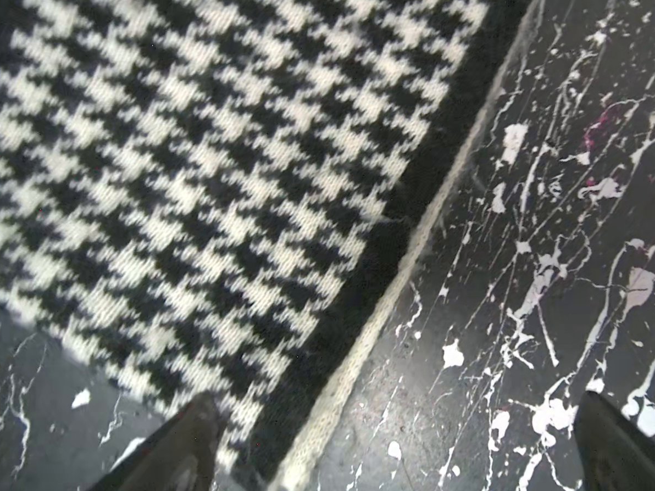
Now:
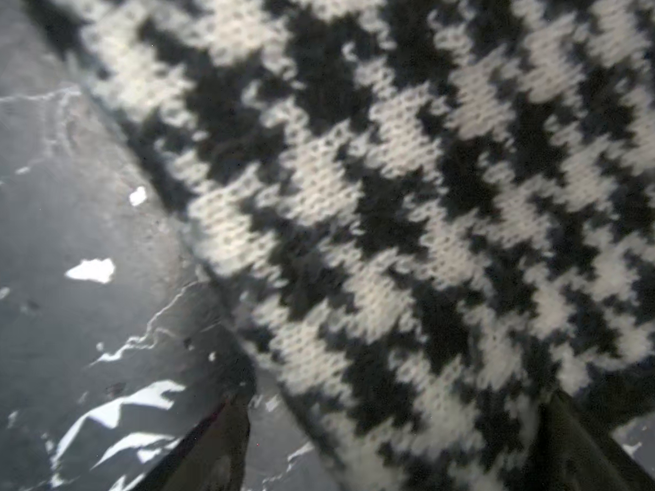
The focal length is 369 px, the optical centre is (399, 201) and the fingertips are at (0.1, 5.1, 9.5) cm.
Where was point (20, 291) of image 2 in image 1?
[58, 424]
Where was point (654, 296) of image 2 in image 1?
[319, 254]
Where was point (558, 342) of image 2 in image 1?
[279, 310]
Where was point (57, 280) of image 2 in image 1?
[70, 411]
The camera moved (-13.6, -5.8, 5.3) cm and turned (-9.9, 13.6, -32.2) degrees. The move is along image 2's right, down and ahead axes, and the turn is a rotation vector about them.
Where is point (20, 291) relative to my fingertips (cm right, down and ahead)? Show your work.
Same point in image 1: (58, 424)
Lens distortion: small
Without the rotation = (58, 424) rotated by (9.9, -13.6, 32.2) degrees = (-207, 110)
Disparity in x = -207 - 20 = -227 px
Pixels from centre = -207 - 399 = -606 px
Depth = (focal length * move right - pixels from centre * move ahead) / disparity = (369 * (-13.6) - (-606) * 5.3) / (-227) = (-5018.4 - (-3211.8)) / (-227) = -1806.6 / (-227) = 8.0 cm
Right of the camera = (x - centre x) * depth / focal length = (20 - 399) * 8.0 / 369 = -8.2 cm
Down from the camera = (y - centre y) * depth / focal length = (291 - 201) * 8.0 / 369 = 2.0 cm
From the fingertips = (right, down, depth) - fingertips = (-8.2, 2.0, 8.0) - (0.1, 5.1, 9.5) = (-8.3, -3.1, -1.5) cm
Would closing now pinch that exact spot? no
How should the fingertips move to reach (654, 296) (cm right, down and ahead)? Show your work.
Same point in image 1: (319, 254)
Lens distortion: small
Without the rotation = (319, 254) rotated by (9.9, -13.6, 32.2) degrees = (225, 114)
Disparity in x = 225 - 654 = -429 px
Pixels from centre = 225 - 399 = -174 px
Depth = (focal length * move right - pixels from centre * move ahead) / disparity = (369 * (-13.6) - (-174) * 5.3) / (-429) = (-5018.4 - (-922.2)) / (-429) = -4096.2 / (-429) = 9.5 cm
Right of the camera: about 6.6 cm
Down from the camera: about 2.3 cm
From the fingertips = (right, down, depth) - fingertips = (6.6, 2.3, 9.5) - (0.1, 5.1, 9.5) = (6.5, -2.8, 0.0) cm
Would closing now pinch that exact spot? no
